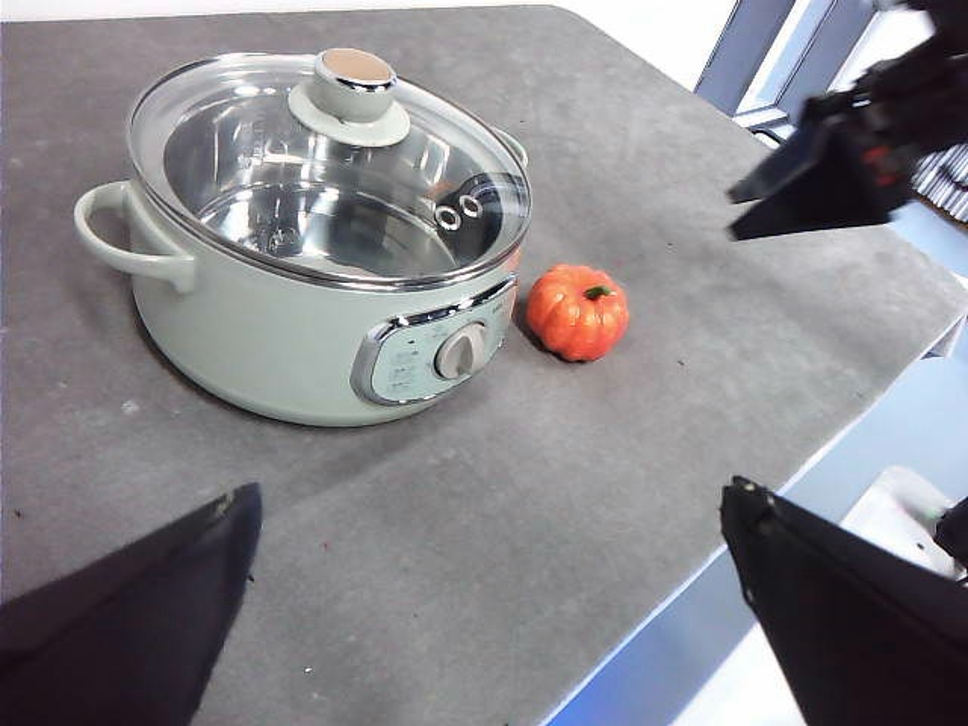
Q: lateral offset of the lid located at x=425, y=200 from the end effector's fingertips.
52 mm to the left.
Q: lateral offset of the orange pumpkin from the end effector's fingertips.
65 mm to the right.
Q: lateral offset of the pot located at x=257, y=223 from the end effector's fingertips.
163 mm to the left.
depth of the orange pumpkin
538 mm.
